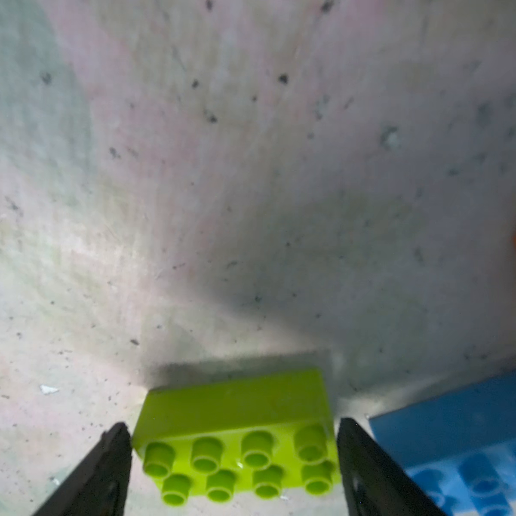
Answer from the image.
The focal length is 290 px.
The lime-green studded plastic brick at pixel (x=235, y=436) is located 0.5 cm from the end effector's fingertips.
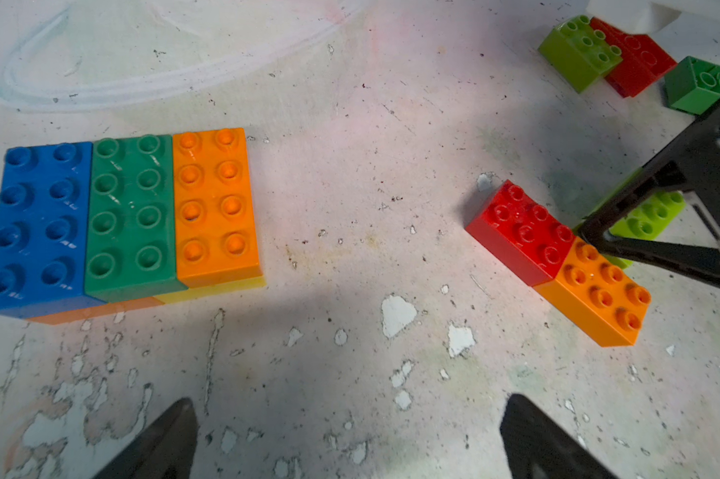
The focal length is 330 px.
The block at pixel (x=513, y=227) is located 12.8 cm from the end effector's fingertips.
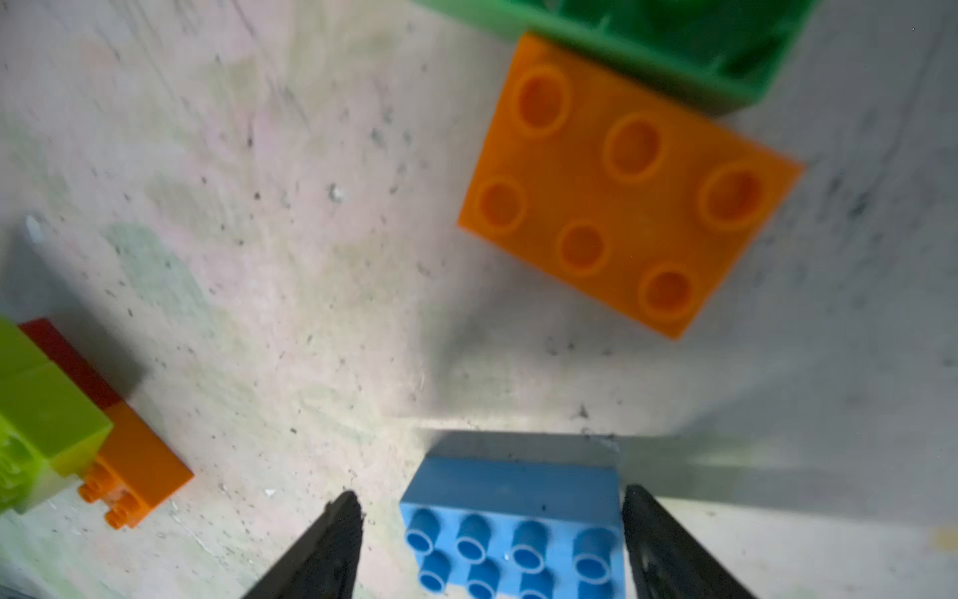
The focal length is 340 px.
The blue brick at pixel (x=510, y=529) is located 1.0 cm from the end effector's fingertips.
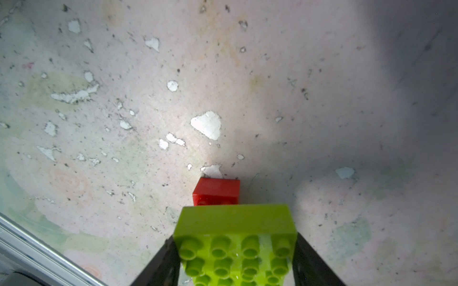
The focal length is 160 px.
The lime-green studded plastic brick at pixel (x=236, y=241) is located 1.5 cm from the end effector's fingertips.
